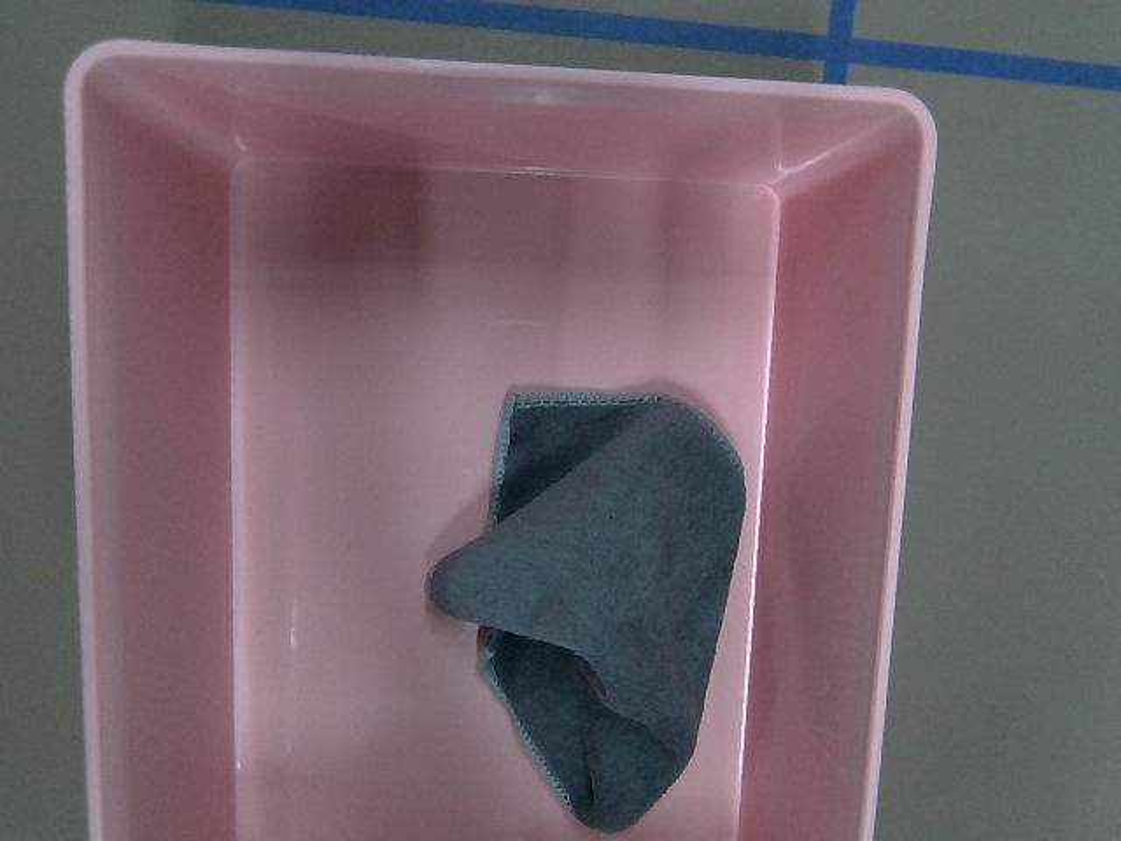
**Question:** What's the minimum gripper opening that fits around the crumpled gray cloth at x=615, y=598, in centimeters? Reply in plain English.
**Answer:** Measured across, the crumpled gray cloth at x=615, y=598 comes to 12.4 cm.

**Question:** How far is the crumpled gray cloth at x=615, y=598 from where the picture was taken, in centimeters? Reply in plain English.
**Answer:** Looking through the camera, the crumpled gray cloth at x=615, y=598 is about 29.7 cm away.

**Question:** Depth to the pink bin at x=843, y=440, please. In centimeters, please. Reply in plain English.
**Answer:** From the lens, the pink bin at x=843, y=440 is about 28.8 cm away.

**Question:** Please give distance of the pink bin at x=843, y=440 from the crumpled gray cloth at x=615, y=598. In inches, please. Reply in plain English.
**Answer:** Measured point to point, the pink bin at x=843, y=440 and the crumpled gray cloth at x=615, y=598 are 3.9 in apart.

